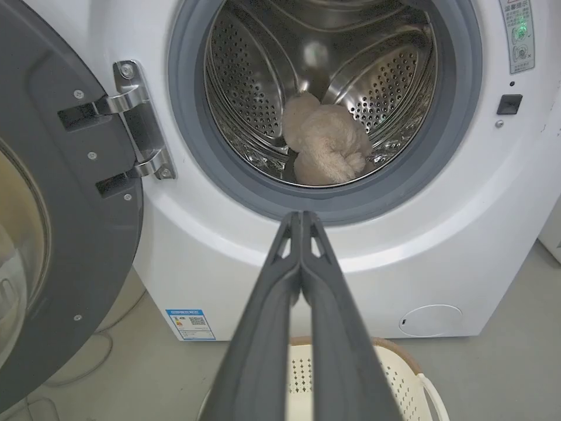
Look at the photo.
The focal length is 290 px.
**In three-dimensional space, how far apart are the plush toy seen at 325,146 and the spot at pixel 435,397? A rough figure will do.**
0.38m

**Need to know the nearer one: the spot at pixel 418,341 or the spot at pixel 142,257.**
The spot at pixel 142,257

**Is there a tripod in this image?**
No

